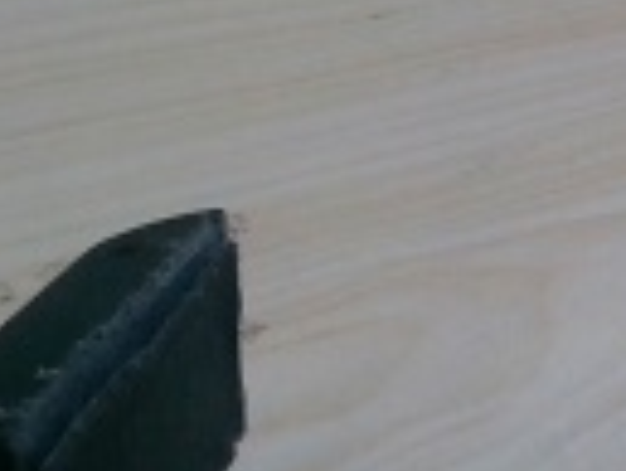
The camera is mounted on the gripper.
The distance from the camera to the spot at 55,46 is 26.3 cm.
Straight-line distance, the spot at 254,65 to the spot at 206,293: 17.5 cm.
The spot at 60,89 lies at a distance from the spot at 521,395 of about 12.6 cm.
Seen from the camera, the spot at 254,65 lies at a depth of 26.0 cm.
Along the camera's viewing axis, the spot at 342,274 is 21.7 cm out.
